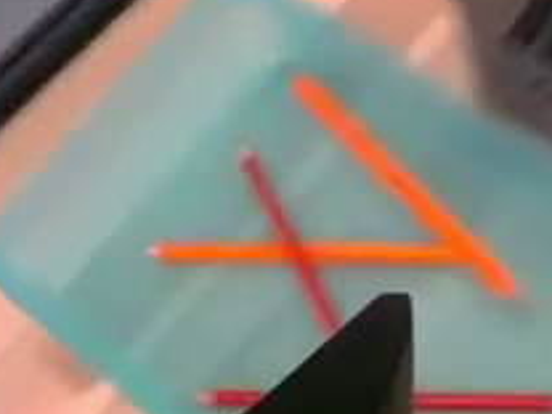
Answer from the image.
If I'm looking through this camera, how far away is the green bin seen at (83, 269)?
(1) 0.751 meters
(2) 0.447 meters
(2)
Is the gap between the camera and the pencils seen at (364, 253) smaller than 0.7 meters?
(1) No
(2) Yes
(2)
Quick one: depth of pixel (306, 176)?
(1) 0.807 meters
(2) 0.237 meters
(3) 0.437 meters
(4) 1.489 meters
(3)
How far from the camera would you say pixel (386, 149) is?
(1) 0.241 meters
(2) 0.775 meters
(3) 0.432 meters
(3)
